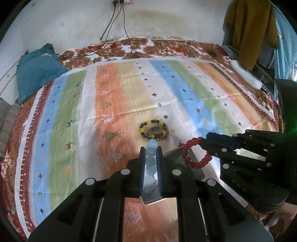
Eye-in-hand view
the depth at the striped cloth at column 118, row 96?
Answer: 16.4 in.
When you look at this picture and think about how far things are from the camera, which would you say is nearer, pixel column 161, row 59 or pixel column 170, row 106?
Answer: Pixel column 170, row 106.
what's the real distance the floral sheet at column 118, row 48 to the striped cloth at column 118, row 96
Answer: 21.4 in.
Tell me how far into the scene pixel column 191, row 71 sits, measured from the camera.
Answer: 24.0 in.
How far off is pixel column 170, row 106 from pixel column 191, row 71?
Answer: 14.3 in.
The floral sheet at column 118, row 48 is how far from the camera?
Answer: 27.4 in.
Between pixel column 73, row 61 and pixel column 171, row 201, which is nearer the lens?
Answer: Pixel column 171, row 201.
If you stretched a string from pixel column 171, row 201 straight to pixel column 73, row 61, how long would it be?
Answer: 36.2 in.
